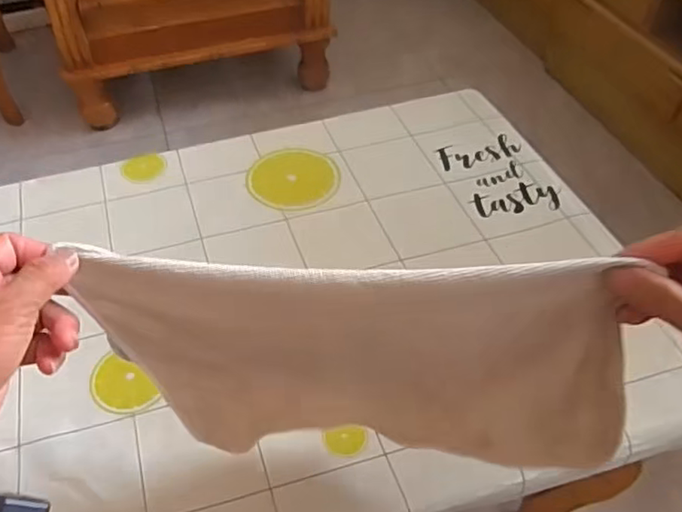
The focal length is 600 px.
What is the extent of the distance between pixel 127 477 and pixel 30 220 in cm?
36.1

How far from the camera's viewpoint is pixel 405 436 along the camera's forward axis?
47.1 centimetres

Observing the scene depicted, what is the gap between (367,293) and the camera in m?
0.345

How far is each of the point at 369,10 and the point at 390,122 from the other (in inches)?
58.75

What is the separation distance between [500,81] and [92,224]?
1.439 metres

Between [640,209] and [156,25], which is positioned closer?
[640,209]

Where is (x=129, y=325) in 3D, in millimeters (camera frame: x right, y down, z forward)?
(-135, 45, 370)

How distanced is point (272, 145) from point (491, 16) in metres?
1.554

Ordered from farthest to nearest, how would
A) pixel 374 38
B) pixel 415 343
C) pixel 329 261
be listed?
pixel 374 38
pixel 329 261
pixel 415 343

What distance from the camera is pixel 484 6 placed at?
214.1cm

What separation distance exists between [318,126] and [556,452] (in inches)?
21.09

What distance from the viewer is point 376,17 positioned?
2.128 m

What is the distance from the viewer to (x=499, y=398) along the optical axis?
43.2cm

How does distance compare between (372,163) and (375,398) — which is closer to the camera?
(375,398)

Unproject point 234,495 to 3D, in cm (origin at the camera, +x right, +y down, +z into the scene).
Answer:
(-8.6, 19.3, 46.7)

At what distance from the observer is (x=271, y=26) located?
65.41 inches

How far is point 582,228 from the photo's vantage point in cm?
68.9

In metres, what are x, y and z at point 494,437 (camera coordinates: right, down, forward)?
(0.112, 0.134, 0.447)

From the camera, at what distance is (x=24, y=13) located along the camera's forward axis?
6.747ft

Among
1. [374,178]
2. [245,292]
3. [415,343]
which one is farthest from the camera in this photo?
[374,178]

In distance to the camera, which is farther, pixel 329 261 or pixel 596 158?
pixel 596 158

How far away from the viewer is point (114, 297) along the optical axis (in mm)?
354

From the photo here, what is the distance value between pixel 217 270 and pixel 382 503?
25.2 cm
